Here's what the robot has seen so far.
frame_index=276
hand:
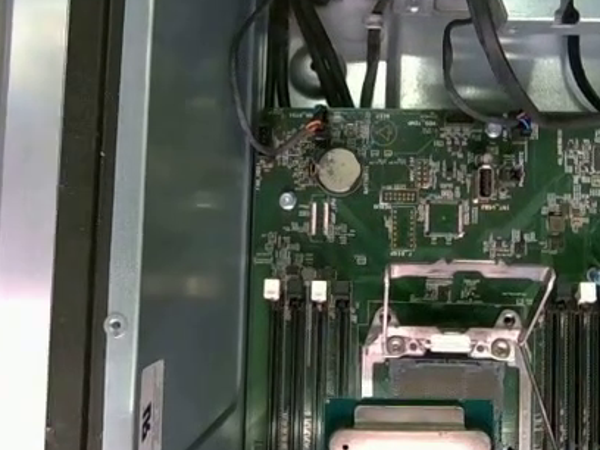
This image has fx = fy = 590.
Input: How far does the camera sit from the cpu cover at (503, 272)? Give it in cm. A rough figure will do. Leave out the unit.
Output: 26
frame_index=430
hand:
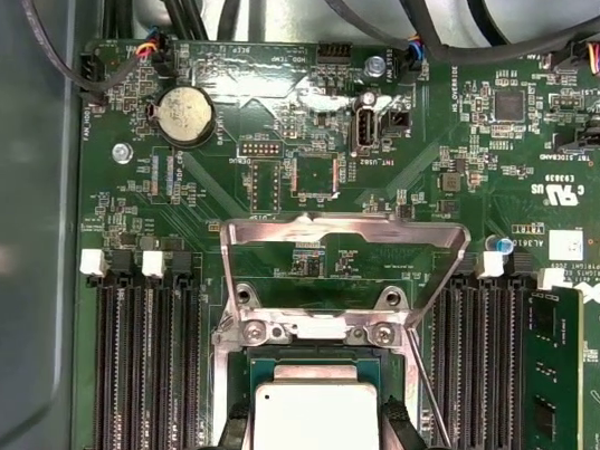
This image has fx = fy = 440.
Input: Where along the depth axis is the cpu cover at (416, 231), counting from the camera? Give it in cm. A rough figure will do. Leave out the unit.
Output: 17
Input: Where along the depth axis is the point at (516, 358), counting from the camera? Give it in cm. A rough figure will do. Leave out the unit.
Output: 16
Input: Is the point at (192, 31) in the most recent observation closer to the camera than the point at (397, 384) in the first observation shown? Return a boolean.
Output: True
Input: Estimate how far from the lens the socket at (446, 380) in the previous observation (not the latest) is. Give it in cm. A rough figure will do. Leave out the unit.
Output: 26
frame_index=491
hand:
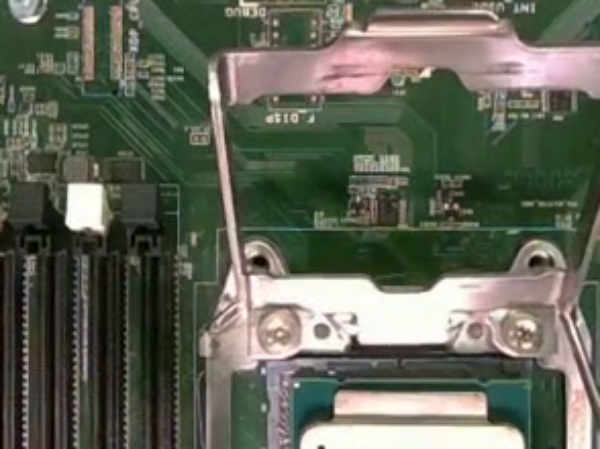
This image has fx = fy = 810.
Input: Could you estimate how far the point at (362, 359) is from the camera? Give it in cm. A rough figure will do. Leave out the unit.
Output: 16
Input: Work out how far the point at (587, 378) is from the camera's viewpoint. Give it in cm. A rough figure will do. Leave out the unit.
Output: 15
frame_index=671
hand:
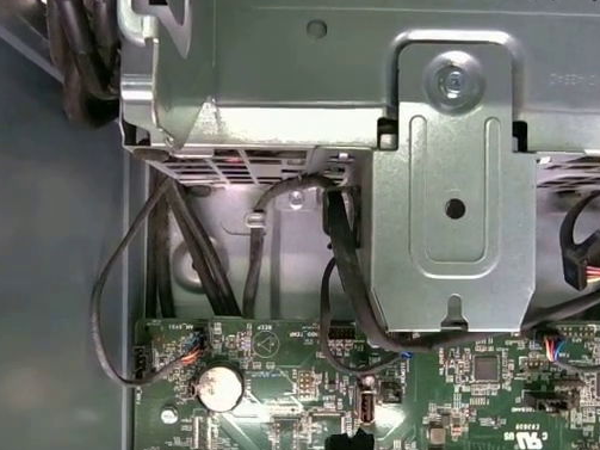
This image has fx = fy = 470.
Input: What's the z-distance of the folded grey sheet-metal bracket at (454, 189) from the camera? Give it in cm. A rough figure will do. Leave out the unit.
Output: 14
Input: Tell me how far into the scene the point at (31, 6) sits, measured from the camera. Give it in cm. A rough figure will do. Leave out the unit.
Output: 13
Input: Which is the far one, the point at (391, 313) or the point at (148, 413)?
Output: point at (148, 413)
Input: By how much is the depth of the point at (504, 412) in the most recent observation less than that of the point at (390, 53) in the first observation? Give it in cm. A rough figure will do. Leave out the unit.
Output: 7
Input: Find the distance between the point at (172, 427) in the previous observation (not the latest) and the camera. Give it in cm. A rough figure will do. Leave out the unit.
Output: 16
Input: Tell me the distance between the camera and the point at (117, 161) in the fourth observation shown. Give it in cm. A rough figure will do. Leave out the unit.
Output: 20
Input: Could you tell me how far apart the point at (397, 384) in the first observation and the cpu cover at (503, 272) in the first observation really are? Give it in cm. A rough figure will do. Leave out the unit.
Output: 7
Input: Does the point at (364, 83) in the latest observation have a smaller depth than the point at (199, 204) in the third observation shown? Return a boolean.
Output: True
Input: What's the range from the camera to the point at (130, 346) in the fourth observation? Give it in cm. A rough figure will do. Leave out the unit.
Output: 21
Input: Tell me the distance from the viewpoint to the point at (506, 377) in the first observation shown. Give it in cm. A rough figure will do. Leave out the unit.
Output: 25
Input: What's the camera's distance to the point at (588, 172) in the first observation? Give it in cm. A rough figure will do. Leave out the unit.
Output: 26
